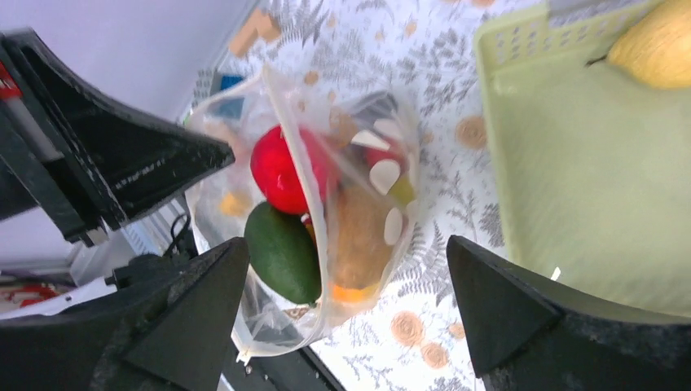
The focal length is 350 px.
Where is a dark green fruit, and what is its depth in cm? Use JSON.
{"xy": [283, 258], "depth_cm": 27.5}
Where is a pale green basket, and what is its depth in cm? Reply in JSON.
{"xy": [588, 132], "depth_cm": 34.9}
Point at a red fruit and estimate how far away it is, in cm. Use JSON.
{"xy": [272, 166], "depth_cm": 26.0}
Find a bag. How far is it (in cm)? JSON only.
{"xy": [356, 231], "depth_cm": 27.1}
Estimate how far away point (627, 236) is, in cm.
32.9
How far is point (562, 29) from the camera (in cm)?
32.2
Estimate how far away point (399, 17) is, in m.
0.45
